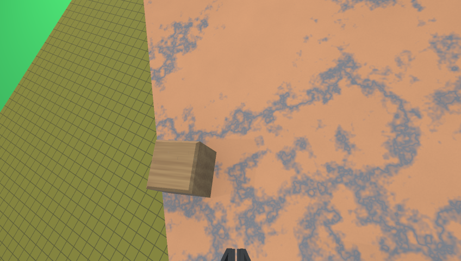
According to the camera on the gripper, do we move up or down to point at the block near column 182, row 168? Answer: up
What left/right and up/down correction puts the spot at column 186, row 6 dead ahead of the jaws? Answer: left: 4.4 cm, up: 15.7 cm
The spot at column 368, row 225 within 10 cm of the fingers' ends? Return a boolean. Answer: true
gripper to the spot at column 120, row 71 move?? left right up down fwd back Answer: left: 10.2 cm, up: 10.2 cm, forward: 11.4 cm
State whether the block near column 182, row 168 appears left or right of the gripper. Answer: left
